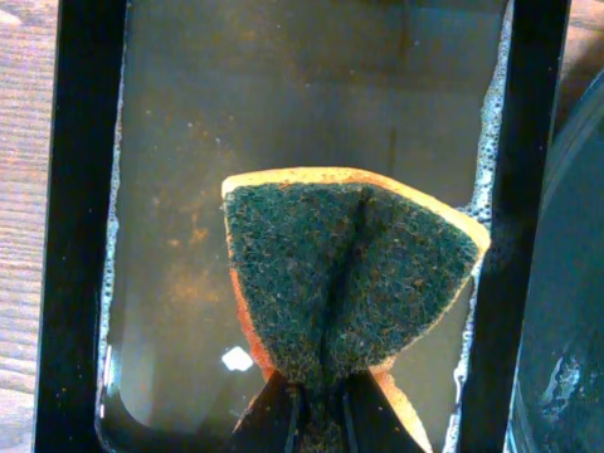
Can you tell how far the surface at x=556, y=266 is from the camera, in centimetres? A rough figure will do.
19 cm

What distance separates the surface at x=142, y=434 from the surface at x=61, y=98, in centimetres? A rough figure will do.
16 cm

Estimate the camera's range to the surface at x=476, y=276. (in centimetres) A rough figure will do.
19 cm

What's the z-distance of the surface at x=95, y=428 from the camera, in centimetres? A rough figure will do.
20 cm

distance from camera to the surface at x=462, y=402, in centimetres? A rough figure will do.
19 cm

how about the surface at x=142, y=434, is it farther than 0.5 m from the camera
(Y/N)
N

